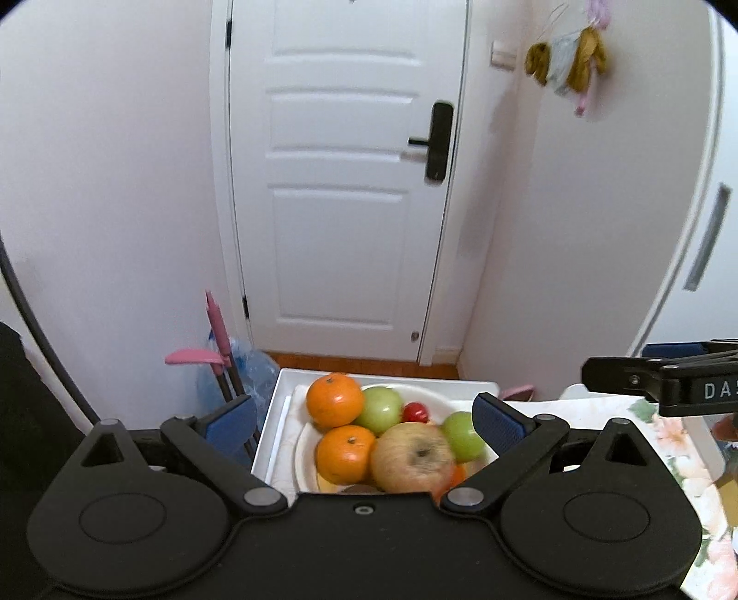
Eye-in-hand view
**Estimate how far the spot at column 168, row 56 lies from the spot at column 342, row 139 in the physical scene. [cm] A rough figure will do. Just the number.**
64

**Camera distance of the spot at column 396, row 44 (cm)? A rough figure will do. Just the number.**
83

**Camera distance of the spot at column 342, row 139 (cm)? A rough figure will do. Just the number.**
104

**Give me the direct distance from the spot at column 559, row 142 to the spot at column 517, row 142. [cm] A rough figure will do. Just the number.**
29

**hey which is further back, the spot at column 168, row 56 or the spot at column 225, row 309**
spot at column 225, row 309

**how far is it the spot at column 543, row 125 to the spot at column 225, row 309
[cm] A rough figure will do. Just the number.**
134

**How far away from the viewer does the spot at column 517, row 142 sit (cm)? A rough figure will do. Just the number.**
94

